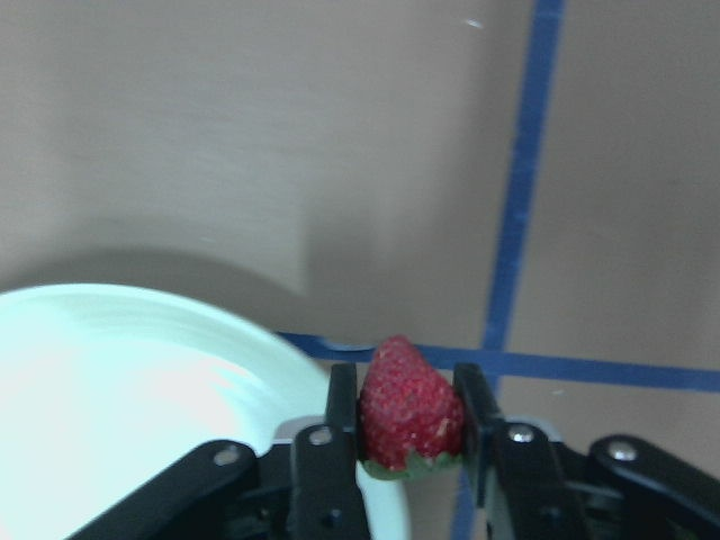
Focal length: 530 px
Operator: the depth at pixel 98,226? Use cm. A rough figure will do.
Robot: 18 cm
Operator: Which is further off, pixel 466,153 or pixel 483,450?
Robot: pixel 466,153
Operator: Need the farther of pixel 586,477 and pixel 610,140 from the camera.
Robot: pixel 610,140
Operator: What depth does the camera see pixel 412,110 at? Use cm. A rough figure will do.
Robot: 17 cm
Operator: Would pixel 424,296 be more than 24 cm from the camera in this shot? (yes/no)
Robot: no
